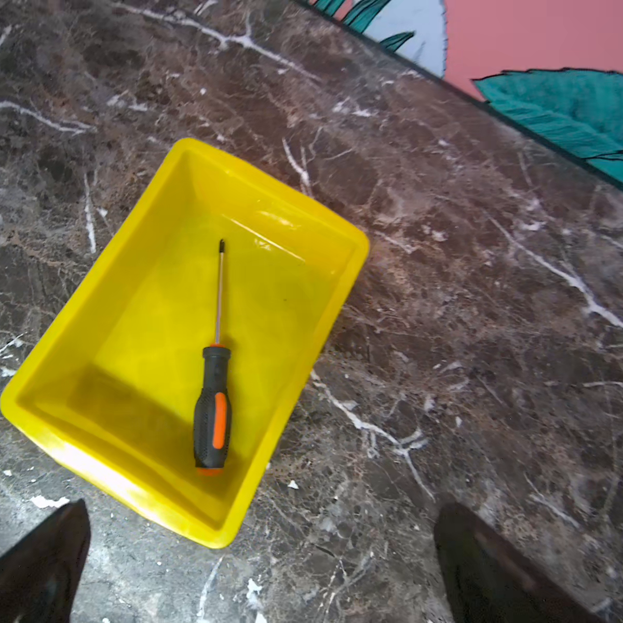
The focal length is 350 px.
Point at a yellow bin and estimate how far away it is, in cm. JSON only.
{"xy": [105, 281], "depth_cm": 26.4}
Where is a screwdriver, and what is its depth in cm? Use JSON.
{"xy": [212, 409], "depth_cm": 27.9}
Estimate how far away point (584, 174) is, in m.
0.399
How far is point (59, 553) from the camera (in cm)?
8.1
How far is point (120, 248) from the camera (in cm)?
26.4
